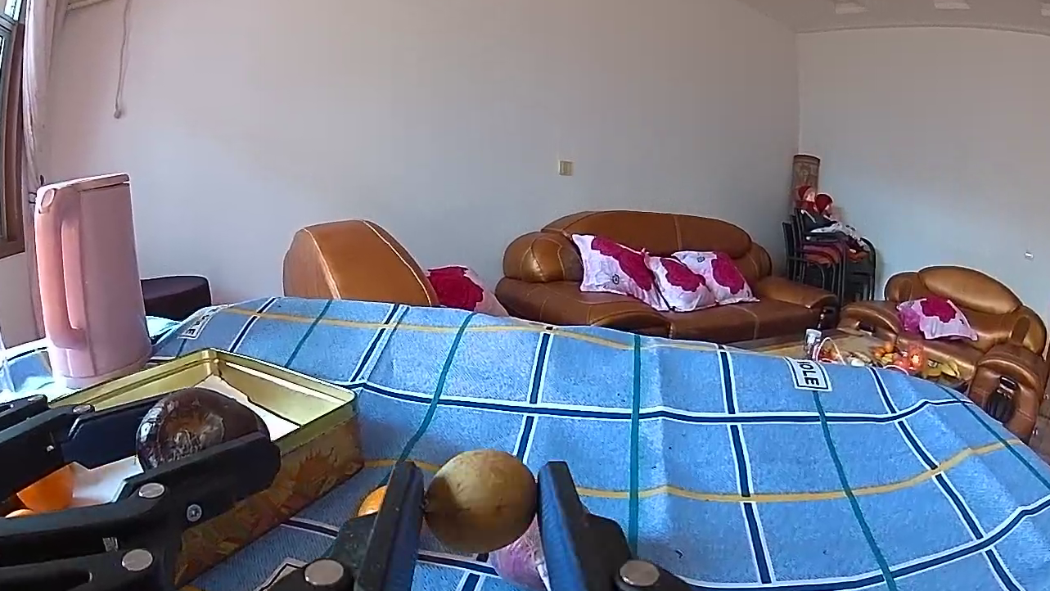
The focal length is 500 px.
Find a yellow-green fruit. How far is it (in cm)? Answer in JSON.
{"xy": [480, 501], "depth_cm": 11.2}
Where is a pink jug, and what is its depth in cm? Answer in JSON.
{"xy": [90, 287], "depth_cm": 41.1}
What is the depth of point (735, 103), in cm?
316.8
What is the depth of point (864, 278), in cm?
295.5
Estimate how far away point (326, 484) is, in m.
0.301
